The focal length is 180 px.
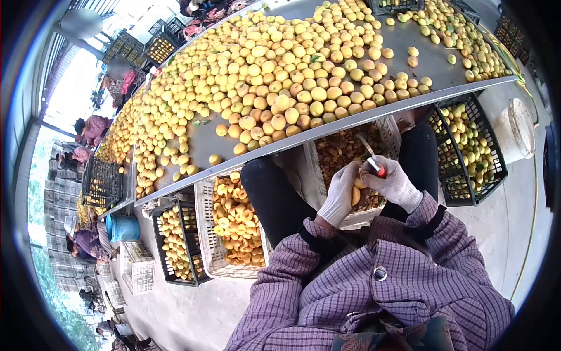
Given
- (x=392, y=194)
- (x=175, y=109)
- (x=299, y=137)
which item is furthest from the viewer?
(x=175, y=109)

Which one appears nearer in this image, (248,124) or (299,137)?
(299,137)

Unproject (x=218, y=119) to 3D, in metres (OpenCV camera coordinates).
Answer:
(-0.261, -0.187, 0.666)

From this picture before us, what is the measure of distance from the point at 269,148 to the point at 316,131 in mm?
135

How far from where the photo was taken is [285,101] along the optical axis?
0.49 m

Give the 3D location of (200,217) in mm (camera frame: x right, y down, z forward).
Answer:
(-395, 237, 757)

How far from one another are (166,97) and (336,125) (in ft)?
2.57

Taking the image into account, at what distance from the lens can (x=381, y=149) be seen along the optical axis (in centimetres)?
70.2

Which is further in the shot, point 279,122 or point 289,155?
point 289,155

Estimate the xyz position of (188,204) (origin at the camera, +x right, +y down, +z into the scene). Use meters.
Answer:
(-0.532, 0.209, 0.877)

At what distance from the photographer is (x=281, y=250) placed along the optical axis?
377mm

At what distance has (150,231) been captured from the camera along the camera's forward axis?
125.5 cm

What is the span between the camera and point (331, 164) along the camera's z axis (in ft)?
2.60

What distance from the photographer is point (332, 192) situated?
14.24 inches

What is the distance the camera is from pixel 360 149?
74.1 centimetres

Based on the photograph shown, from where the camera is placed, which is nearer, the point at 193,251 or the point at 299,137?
the point at 299,137

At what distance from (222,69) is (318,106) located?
1.327 feet

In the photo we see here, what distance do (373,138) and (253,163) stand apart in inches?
22.32

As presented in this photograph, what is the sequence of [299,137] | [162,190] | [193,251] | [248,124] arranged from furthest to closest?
1. [193,251]
2. [162,190]
3. [248,124]
4. [299,137]

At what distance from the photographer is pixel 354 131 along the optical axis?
78.6 cm

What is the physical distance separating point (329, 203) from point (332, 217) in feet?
0.10

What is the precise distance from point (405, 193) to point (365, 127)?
0.55 meters

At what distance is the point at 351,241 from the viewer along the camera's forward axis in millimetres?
388
